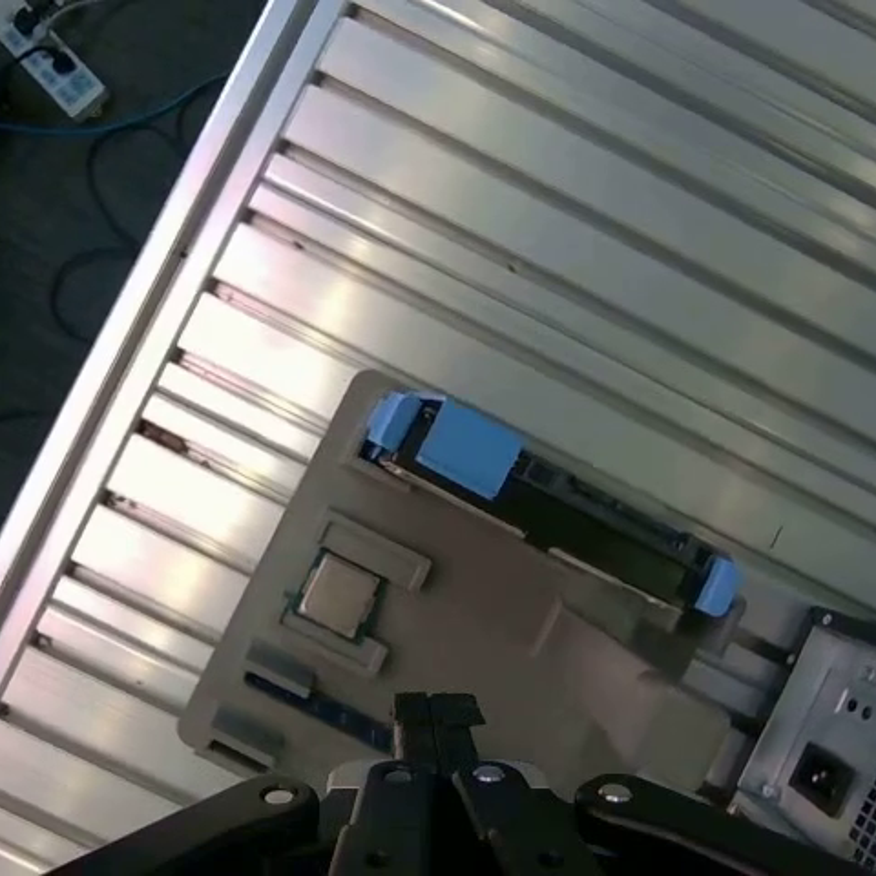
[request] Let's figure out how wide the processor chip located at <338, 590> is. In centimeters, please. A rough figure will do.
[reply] 3 cm wide.
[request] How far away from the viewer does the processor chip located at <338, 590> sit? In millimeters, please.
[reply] Maybe 350 mm.
